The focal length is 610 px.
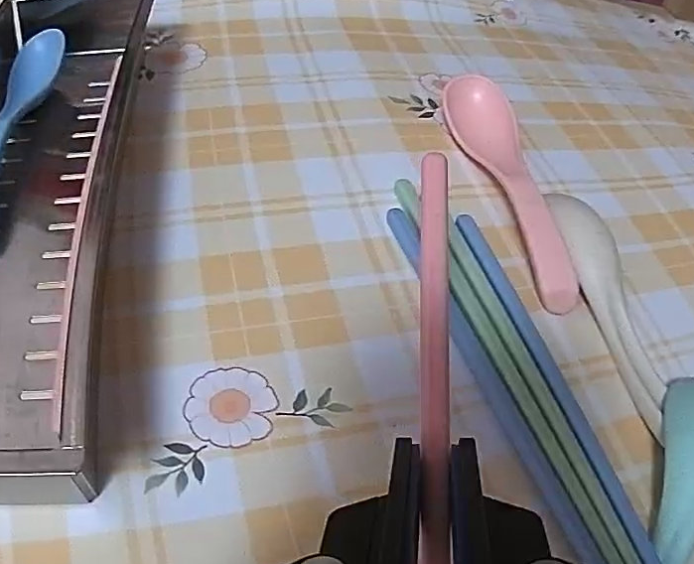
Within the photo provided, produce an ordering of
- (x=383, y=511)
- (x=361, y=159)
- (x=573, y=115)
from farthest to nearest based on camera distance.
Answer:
(x=573, y=115)
(x=361, y=159)
(x=383, y=511)

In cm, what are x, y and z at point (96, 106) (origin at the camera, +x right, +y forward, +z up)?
(-13.4, 29.5, 9.1)

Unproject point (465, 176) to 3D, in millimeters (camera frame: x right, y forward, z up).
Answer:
(57, 291, 52)

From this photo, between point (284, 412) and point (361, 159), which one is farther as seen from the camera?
point (361, 159)

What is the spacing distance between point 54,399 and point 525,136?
271 mm

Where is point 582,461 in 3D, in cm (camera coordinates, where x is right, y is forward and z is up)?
(7.7, 18.5, -6.0)

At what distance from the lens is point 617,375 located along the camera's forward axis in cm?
22.3

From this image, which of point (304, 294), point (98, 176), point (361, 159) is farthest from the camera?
point (361, 159)

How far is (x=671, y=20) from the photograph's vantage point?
20.42 inches

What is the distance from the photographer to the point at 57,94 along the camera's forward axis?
0.300m

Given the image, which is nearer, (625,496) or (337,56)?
(625,496)

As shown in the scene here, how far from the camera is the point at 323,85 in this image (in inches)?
12.93

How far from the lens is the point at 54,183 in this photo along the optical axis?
25.5 centimetres

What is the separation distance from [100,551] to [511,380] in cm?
14.7

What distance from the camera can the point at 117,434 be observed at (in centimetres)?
18.5

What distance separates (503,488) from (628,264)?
138 millimetres

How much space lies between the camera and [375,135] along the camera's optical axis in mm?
304

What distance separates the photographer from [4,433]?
0.177 metres

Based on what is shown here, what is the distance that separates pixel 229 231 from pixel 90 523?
0.129 meters

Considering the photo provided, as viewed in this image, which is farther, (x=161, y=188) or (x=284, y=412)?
(x=161, y=188)

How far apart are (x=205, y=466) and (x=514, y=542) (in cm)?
11.9

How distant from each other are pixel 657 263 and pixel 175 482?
23.5 centimetres

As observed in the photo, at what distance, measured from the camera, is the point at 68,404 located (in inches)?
5.78
